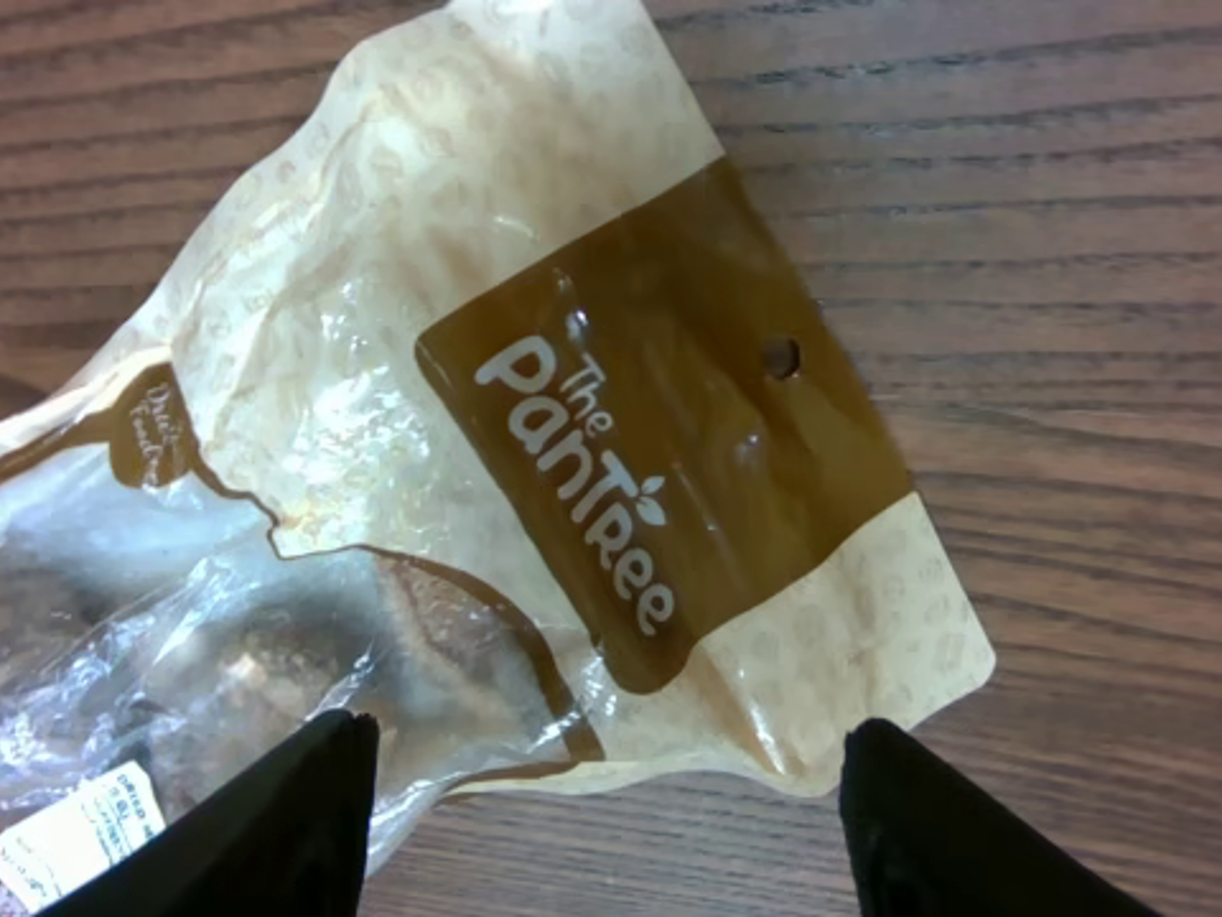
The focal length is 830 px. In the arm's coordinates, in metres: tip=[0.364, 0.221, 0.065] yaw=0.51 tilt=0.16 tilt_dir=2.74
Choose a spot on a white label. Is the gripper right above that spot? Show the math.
White label: at (64, 844)
Where the gripper would land: (639, 594)
Gap right in the picture ≈ -0.113 m
Gap up in the picture ≈ -0.061 m
Picture right, in the arm's axes = (cos(yaw), sin(yaw)) = (cos(0.51), sin(0.51)) = (0.873, 0.488)
Picture up, in the arm's axes = (-sin(yaw), cos(yaw)) = (-0.488, 0.873)
Move = gap right × picture right + gap up × picture up = -0.113 × (0.873, 0.488) + (-0.061) × (-0.488, 0.873) = (-0.069, -0.108) m
New position = tip + move = (0.364, 0.221) + (-0.069, -0.108) = (0.295, 0.113) m
Length of the move = √((-0.069)² + (-0.108)²) = 0.128 m
Lined up (within 0.02 m)? 0.128 ≥ 0.02, so no
